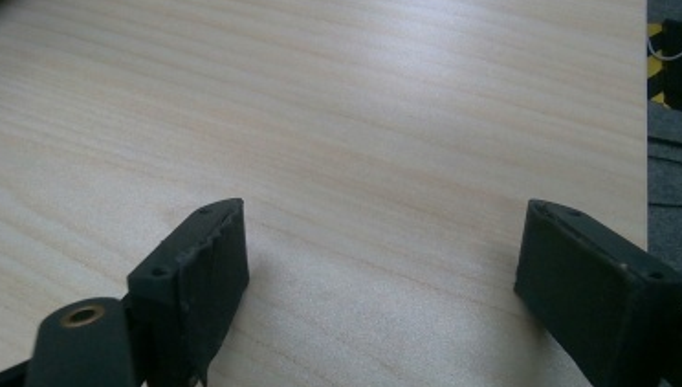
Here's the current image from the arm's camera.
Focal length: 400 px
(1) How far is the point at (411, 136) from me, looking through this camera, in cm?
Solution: 13 centimetres.
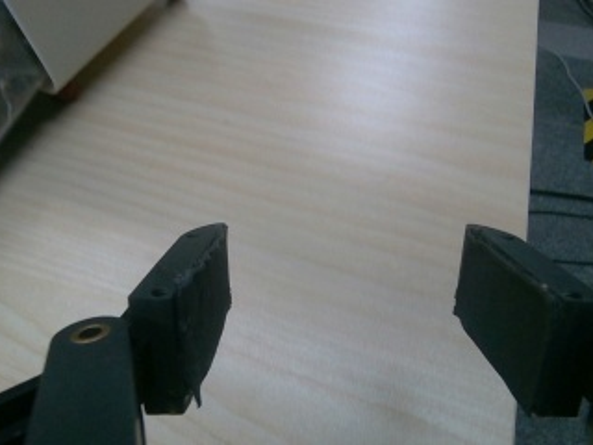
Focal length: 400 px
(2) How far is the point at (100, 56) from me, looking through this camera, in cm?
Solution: 25 centimetres.
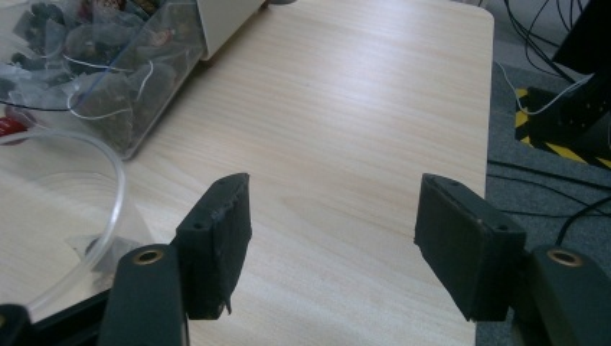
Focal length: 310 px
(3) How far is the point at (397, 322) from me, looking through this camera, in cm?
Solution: 17 centimetres.
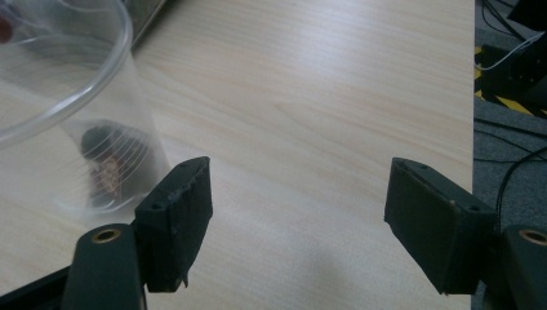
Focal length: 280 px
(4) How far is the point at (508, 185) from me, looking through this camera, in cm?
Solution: 96 centimetres.
